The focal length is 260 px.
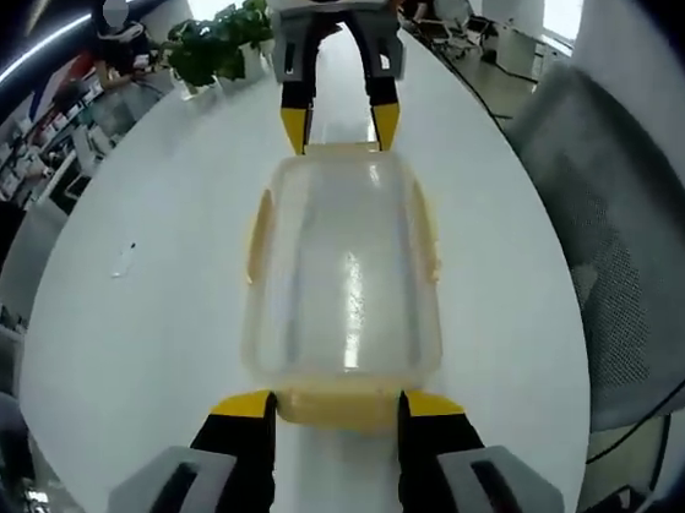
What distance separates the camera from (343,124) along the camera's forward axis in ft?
1.258

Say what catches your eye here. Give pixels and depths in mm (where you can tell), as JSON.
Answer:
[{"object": "yellow end latch", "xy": [337, 407], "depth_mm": 108}, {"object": "potted green plant", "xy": [211, 45]}, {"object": "grey mesh office chair", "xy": [625, 256]}, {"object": "clear rectangular plastic food container", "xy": [343, 268]}, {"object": "round white table", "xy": [147, 292], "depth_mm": 275}]

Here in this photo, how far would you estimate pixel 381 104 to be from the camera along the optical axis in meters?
0.173

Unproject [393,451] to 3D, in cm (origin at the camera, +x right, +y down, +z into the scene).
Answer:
(3.9, 14.9, 15.6)

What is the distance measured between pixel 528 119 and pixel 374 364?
409 millimetres

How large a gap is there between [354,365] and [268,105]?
53.4 cm

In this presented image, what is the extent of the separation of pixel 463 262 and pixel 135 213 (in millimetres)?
546

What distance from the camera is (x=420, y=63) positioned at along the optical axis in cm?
54.0

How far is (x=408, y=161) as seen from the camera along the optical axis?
313 millimetres

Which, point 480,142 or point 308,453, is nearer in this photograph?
point 308,453

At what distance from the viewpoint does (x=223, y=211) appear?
0.318 metres

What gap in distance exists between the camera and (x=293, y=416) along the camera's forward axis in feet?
0.354

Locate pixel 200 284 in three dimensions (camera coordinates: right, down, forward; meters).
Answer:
(-0.162, 0.030, 0.264)

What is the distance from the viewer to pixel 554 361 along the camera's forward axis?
0.533 ft

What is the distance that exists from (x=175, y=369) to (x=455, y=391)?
0.893ft

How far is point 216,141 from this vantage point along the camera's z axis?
0.438 meters

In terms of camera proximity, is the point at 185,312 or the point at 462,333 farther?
the point at 185,312

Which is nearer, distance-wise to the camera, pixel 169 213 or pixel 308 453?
pixel 308 453
